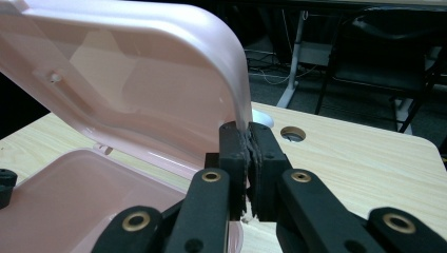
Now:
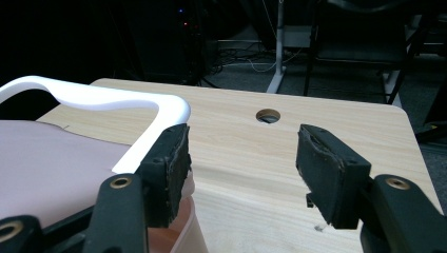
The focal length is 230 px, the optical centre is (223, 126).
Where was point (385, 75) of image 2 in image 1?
[397, 101]
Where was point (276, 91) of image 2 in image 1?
[287, 105]
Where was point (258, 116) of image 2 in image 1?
[282, 133]
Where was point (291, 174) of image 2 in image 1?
hidden
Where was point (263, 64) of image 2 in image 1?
[275, 77]
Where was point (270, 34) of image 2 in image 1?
[286, 48]
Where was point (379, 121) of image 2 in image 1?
[408, 153]
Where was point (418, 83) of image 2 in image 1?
[429, 113]
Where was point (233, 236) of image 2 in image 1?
out of view
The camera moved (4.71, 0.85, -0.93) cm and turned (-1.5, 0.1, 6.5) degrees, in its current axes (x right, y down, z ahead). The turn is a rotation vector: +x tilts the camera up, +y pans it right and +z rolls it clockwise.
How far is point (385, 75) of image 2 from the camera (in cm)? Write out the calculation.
Match in image 1: (397, 101)
Lens distortion: small
With the camera's turn undone = (397, 101) rotated by (1.5, -0.1, -6.5) degrees = (393, 75)
Shift in x = 393 - 385 = 8 px, too small to triangulate
Estimated depth ≈ 155.9 cm
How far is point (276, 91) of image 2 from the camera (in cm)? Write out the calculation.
Match in image 1: (287, 105)
Lens distortion: small
With the camera's turn undone = (287, 105) rotated by (1.5, -0.1, -6.5) degrees = (284, 92)
Shift in x = 284 - 276 = 8 px, too small to triangulate
Estimated depth ≈ 161.5 cm
